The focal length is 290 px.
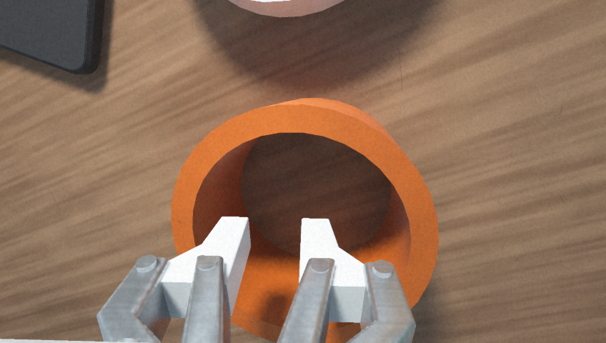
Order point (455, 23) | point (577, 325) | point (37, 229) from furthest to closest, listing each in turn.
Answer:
point (37, 229)
point (577, 325)
point (455, 23)

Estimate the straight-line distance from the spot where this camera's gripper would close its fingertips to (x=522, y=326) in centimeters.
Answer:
14.4

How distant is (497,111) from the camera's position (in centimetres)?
12.1

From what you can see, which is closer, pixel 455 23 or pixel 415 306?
pixel 455 23

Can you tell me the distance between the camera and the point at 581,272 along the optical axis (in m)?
0.134

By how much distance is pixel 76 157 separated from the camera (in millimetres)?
161

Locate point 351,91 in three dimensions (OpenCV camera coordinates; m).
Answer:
(0.021, -0.035, 0.128)

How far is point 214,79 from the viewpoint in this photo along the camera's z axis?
13.6 cm

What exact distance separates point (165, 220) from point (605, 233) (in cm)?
21.6

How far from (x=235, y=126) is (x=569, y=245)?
0.157m

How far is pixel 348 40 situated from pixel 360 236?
0.093 metres

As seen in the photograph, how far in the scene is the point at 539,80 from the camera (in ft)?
0.377

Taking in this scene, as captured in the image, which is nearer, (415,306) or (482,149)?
(482,149)

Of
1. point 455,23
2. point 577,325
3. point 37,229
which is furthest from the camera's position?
point 37,229

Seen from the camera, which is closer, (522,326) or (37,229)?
(522,326)

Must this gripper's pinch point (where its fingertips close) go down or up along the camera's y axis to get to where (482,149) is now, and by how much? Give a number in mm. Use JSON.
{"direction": "up", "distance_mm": 30}

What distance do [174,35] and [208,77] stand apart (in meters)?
0.024

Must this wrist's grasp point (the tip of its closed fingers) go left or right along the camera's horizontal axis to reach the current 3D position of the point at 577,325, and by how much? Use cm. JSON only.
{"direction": "right", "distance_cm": 14.5}

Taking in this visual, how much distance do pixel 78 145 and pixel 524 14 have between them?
219mm

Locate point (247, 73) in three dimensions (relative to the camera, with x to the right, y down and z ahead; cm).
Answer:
(-2.6, -4.5, 13.3)

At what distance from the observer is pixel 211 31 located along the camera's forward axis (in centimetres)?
13.0

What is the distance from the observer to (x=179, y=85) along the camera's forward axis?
13.9 cm

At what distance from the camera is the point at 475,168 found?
0.128 m

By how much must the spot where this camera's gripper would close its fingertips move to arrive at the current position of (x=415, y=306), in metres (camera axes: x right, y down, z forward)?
(0.069, 0.051, 0.058)

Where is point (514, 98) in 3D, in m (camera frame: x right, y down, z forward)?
(0.087, -0.030, 0.118)

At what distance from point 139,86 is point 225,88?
4.5 cm

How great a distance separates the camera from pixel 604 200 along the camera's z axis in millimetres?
124
